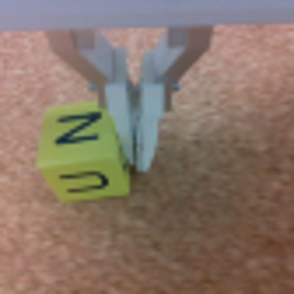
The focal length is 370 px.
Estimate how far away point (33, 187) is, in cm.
18.5
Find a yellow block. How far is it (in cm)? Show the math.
Pixel: (82, 155)
Endpoints: (38, 157), (118, 146)
Apparent span = sqrt((118 - 38)^2 + (157 - 146)^2) = 81 px
Actual span ≈ 3.2 cm
Distance = focal length * actual span / apparent span = 370 * 3.2 / 81 = 14.6 cm
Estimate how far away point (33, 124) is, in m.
0.21
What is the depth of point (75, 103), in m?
0.21
